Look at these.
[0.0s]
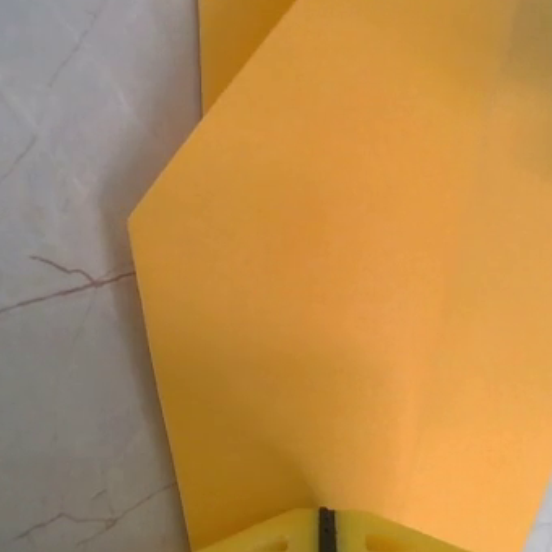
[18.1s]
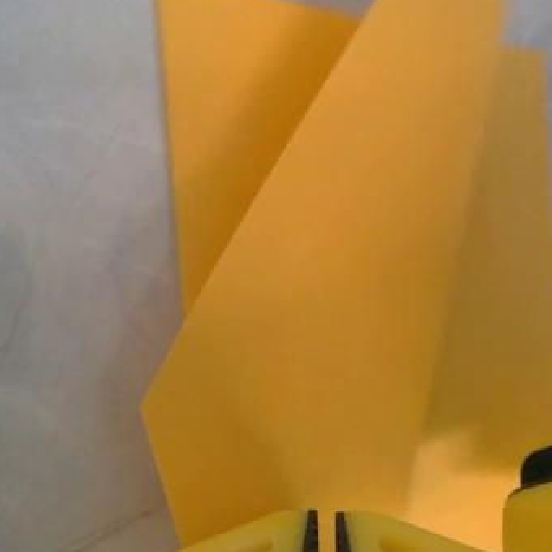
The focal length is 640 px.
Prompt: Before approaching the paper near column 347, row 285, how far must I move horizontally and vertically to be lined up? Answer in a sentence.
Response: Move 0.4 cm right and 2.4 cm up.

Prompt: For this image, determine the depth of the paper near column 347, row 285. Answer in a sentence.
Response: Its depth is about 11.7 cm.

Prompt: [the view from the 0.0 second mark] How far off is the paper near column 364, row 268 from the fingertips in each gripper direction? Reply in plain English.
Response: 0.5 cm right, 3.7 cm up and 1.6 cm forward in the gripper frame.

